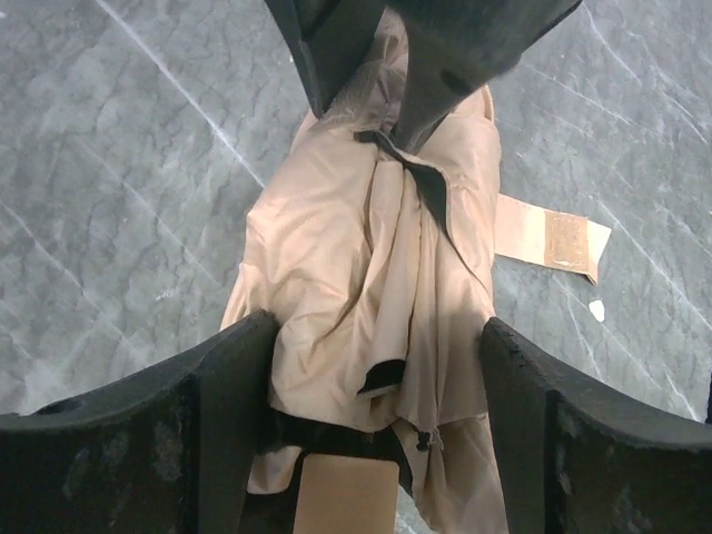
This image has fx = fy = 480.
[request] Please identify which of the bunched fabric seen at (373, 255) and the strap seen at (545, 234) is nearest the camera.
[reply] The bunched fabric
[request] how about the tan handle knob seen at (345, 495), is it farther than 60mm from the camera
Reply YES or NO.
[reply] YES
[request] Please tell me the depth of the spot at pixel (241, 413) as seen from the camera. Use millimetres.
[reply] 119mm
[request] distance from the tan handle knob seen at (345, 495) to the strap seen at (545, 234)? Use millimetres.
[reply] 147mm
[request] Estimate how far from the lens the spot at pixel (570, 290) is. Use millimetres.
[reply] 217mm
